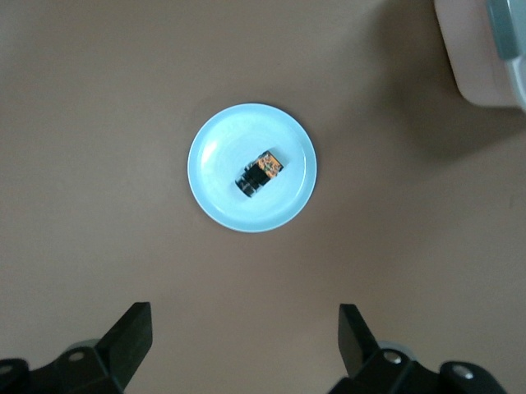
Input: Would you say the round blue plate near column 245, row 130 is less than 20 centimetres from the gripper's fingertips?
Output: No.
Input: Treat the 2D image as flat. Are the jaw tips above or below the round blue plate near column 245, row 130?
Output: Below.
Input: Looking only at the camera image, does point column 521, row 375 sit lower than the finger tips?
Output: Yes.
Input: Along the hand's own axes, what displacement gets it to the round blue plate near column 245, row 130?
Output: 1.9 centimetres left, then 13.6 centimetres up, then 30.3 centimetres forward.
